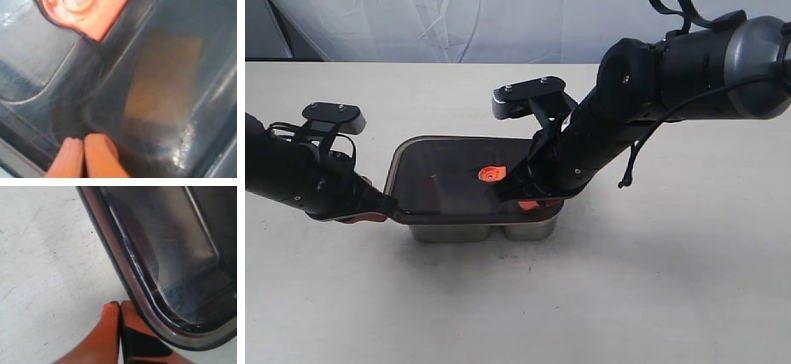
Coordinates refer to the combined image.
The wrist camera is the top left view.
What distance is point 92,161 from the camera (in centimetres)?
9.7

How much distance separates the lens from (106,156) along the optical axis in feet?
0.328

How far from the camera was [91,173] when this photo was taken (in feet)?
0.301

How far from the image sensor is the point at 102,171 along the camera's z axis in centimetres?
9.1
